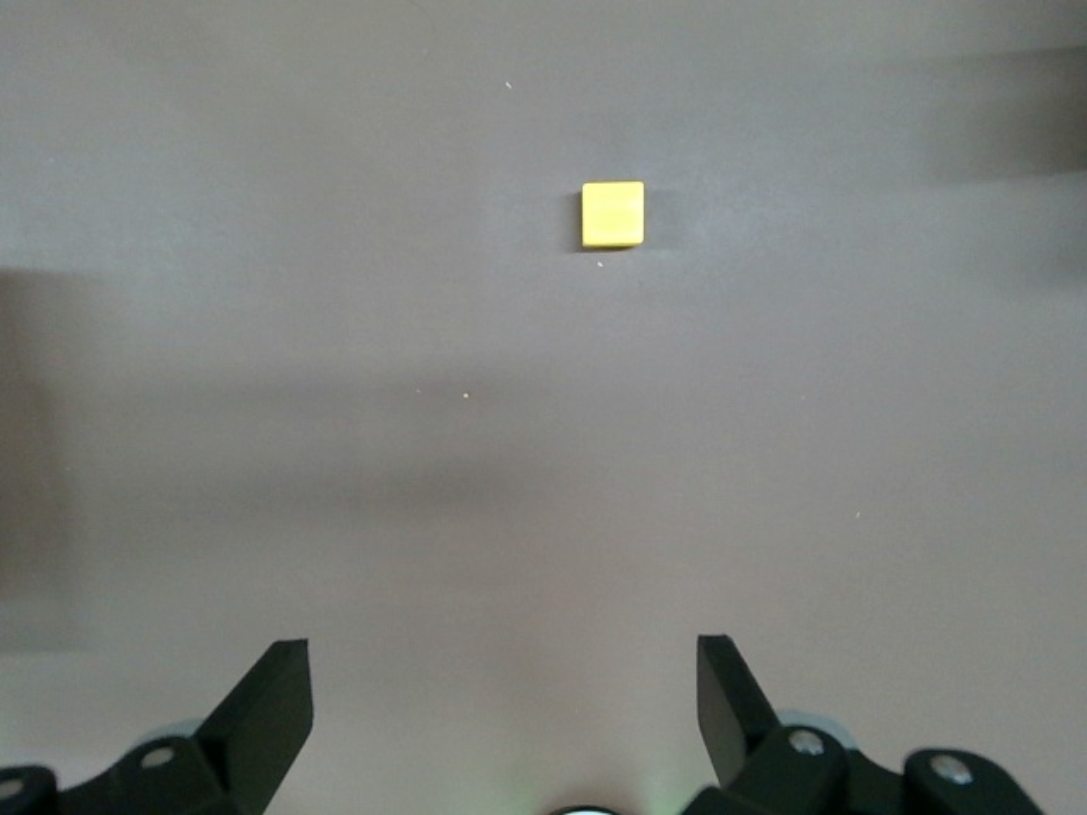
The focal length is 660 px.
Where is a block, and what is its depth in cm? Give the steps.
Location: (613, 214)
Edges: (612, 180), (612, 250)
Size in the image = 250 - 180 = 70 px
Real size ≈ 5.6 cm
Distance = focal length * real size / size in the image = 660 * 5.6 / 70 = 52.8 cm
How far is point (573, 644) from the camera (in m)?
0.661
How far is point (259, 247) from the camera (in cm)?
59.8
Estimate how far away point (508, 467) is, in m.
0.628
